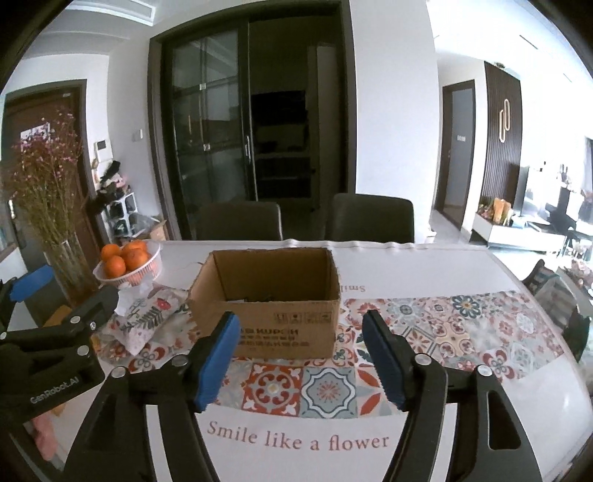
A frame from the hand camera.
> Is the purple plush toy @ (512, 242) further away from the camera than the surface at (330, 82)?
Not in frame
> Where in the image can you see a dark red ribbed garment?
No dark red ribbed garment in this image
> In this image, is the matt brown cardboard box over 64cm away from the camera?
No
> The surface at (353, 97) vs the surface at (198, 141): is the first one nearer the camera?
Yes
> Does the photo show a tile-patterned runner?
Yes
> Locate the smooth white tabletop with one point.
(419, 267)
